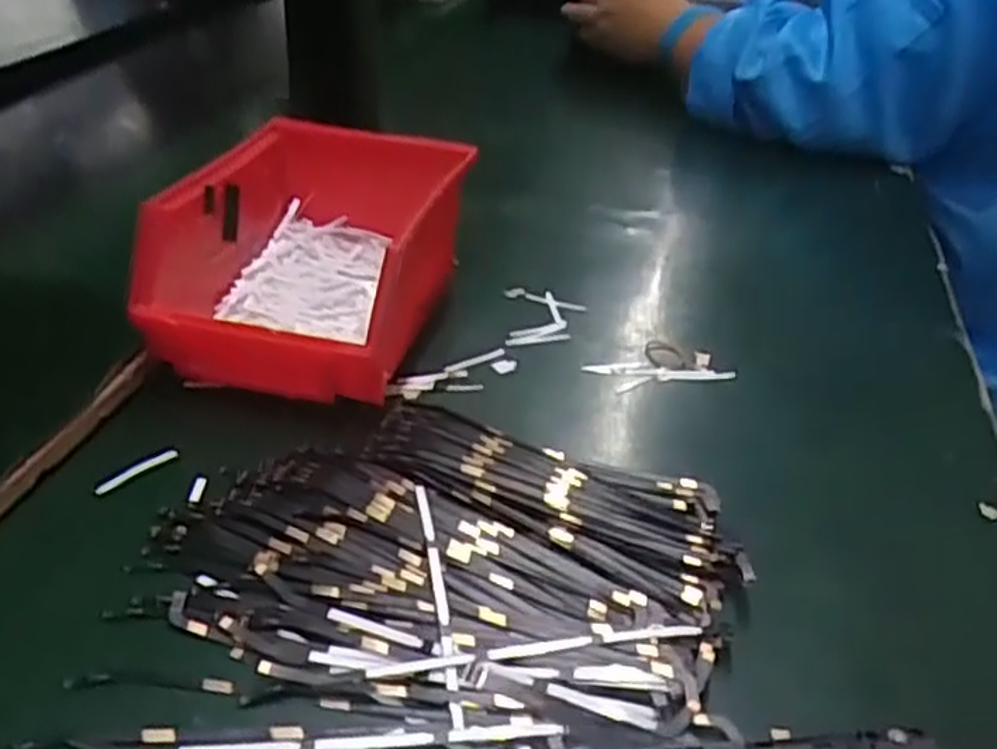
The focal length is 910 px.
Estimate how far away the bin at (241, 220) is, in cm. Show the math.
Opposite edges: (134, 231), (450, 277)
Physical span: about 14.5 cm
Span in pixels = sqrt((450 - 134)^2 + (277 - 231)^2) = 319 px
Distance from the camera = focal length * physical span / span in pixels = 910 * 14.5 / 319 = 41.4 cm
